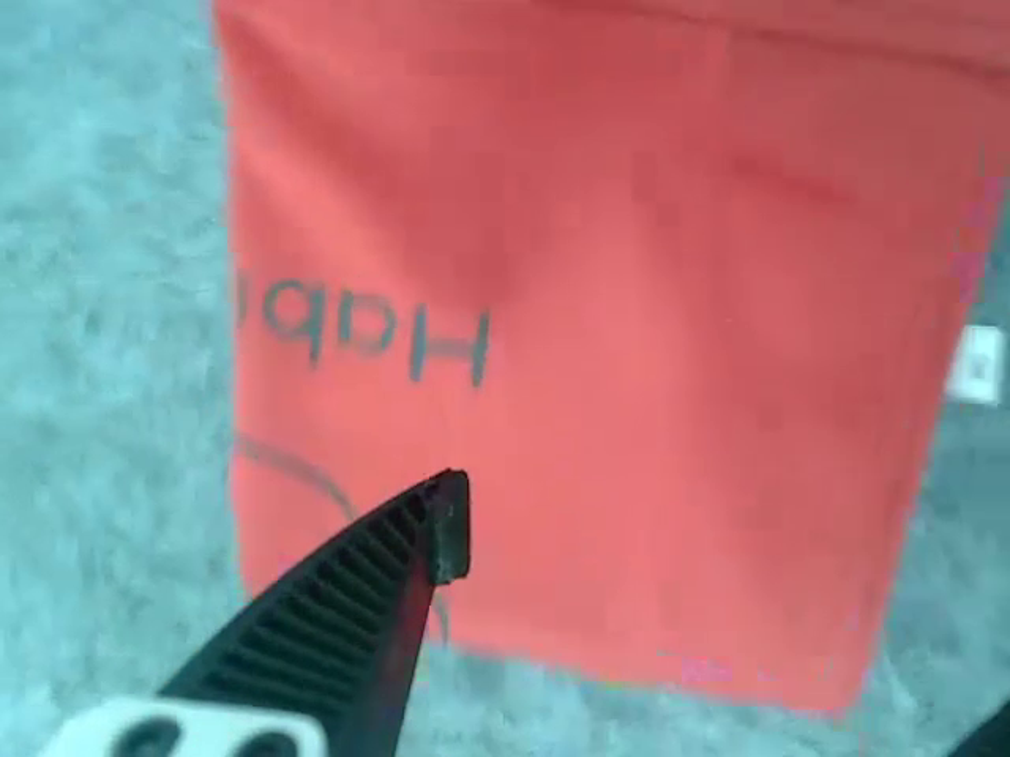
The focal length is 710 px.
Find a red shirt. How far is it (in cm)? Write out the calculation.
Position in the image: (632, 237)
Opposite edges: (235, 356), (952, 356)
Apparent span = 952 − 235 = 717 px
Physical span ≈ 16.8 cm
Depth = focal length × physical span ÷ apparent span = 710 × 16.8 ÷ 717 = 16.6 cm
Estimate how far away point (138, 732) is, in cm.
7.1
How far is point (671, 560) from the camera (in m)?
0.182
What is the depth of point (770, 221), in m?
0.154
